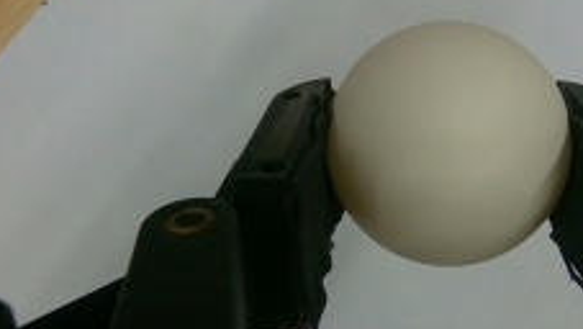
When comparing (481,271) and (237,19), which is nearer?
(481,271)

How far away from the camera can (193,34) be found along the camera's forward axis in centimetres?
25.5

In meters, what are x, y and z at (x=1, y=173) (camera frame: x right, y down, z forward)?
(-0.123, 0.003, 0.268)

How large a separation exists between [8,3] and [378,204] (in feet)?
0.92

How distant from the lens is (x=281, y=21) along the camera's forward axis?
0.25 meters

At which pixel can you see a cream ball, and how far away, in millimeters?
[450,142], 79 millimeters

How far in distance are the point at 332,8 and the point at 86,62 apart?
113 millimetres

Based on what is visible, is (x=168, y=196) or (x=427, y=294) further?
(x=168, y=196)

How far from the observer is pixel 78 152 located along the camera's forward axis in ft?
0.86

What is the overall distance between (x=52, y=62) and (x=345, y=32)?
133 mm

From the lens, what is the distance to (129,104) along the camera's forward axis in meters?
0.26

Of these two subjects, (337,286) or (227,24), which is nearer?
(337,286)

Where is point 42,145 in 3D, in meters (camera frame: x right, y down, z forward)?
(-0.106, -0.009, 0.265)

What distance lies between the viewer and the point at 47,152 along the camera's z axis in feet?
0.87

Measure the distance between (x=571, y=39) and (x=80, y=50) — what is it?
217mm

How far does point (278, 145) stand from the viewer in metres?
0.09

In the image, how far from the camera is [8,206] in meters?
0.27

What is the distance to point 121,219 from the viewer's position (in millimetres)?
253
